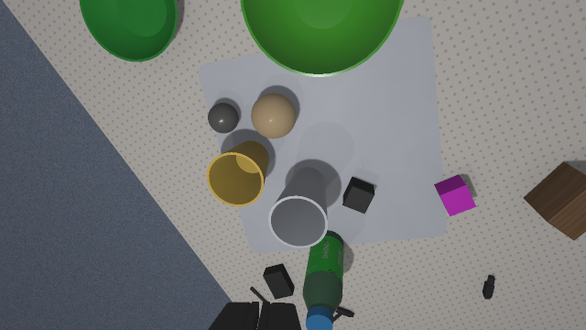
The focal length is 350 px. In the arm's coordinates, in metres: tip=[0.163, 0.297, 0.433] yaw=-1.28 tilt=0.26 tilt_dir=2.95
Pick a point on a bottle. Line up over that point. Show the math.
Bottle: at (324, 281)
Spot straight below the gripper: (332, 82)
Error right in the picture ≈ 0.005 m (measured in the arm's xy plane; from this camera angle, the point appears left of the landing spot)
Error up in the picture ≈ -0.217 m
Picture right, in the arm's axes = (cos(yaw), sin(yaw)) = (cos(-1.28), sin(-1.28)) = (0.287, -0.958)
Picture up, in the arm's axes = (-sin(yaw), cos(yaw)) = (0.958, 0.287)
Move = error right × picture right + error up × picture up = 0.005 × (0.287, -0.958) + (-0.217) × (0.958, 0.287) = (-0.206, -0.067) m
Goal = tip + move = (0.163, 0.297) + (-0.206, -0.067) = (-0.043, 0.230) m
Length of the move = √((-0.206)² + (-0.067)²) = 0.217 m
Lined up already (within 0.02 m)? 0.217 ≥ 0.02, so no
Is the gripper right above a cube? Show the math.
Cube: at (358, 195)
Spot straight below the gripper: (332, 82)
Error right in the picture ≈ 0.042 m
Error up in the picture ≈ -0.139 m
Picture right, in the arm's axes = (cos(yaw), sin(yaw)) = (cos(-1.28), sin(-1.28)) = (0.287, -0.958)
Picture up, in the arm's axes = (-sin(yaw), cos(yaw)) = (0.958, 0.287)
Move = error right × picture right + error up × picture up = 0.042 × (0.287, -0.958) + (-0.139) × (0.958, 0.287) = (-0.121, -0.080) m
Goal = tip + move = (0.163, 0.297) + (-0.121, -0.080) = (0.042, 0.217) m
Length of the move = √((-0.121)² + (-0.080)²) = 0.145 m
Lined up (within 0.02 m)? 0.145 ≥ 0.02, so no
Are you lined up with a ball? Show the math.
Ball: at (273, 115)
Spot straight below the gripper: (332, 82)
Error right in the picture ≈ -0.065 m
Error up in the picture ≈ -0.032 m
Picture right, in the arm's axes = (cos(yaw), sin(yaw)) = (cos(-1.28), sin(-1.28)) = (0.287, -0.958)
Picture up, in the arm's axes = (-sin(yaw), cos(yaw)) = (0.958, 0.287)
Move = error right × picture right + error up × picture up = -0.065 × (0.287, -0.958) + (-0.032) × (0.958, 0.287) = (-0.049, 0.053) m
Goal = tip + move = (0.163, 0.297) + (-0.049, 0.053) = (0.114, 0.350) m
Length of the move = √((-0.049)² + 0.053²) = 0.072 m
Lined up (within 0.02 m)? 0.072 ≥ 0.02, so no
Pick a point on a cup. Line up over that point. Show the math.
Cup: at (300, 214)
Spot straight below the gripper: (332, 82)
Error right in the picture ≈ -0.032 m
Error up in the picture ≈ -0.164 m
Picture right, in the arm's axes = (cos(yaw), sin(yaw)) = (cos(-1.28), sin(-1.28)) = (0.287, -0.958)
Picture up, in the arm's axes = (-sin(yaw), cos(yaw)) = (0.958, 0.287)
Move = error right × picture right + error up × picture up = -0.032 × (0.287, -0.958) + (-0.164) × (0.958, 0.287) = (-0.166, -0.016) m
Goal = tip + move = (0.163, 0.297) + (-0.166, -0.016) = (-0.003, 0.281) m
Length of the move = √((-0.166)² + (-0.016)²) = 0.167 m
Lined up already (within 0.02 m)? 0.167 ≥ 0.02, so no
